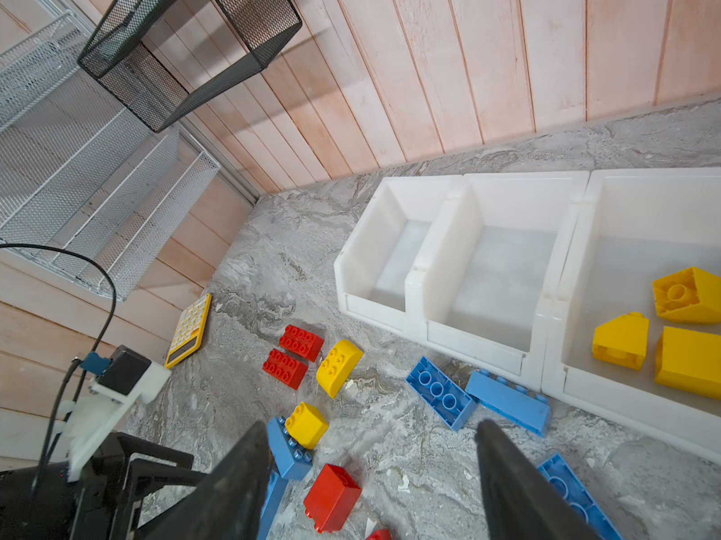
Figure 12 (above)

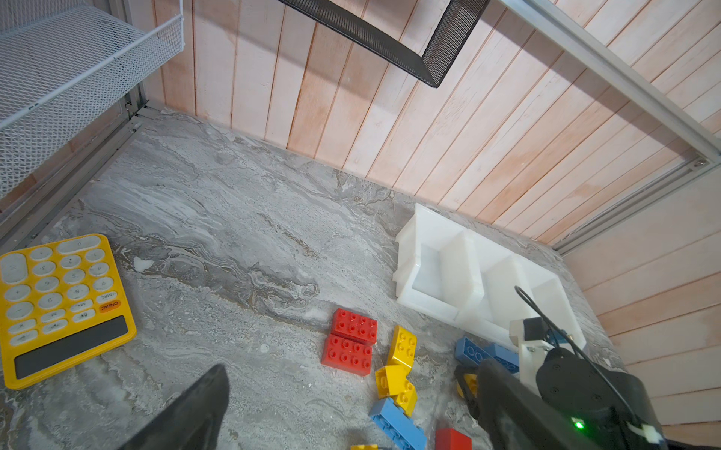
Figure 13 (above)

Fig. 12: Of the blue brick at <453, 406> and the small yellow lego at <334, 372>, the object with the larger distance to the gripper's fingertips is the small yellow lego.
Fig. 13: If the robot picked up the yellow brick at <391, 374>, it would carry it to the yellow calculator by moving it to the left in the frame.
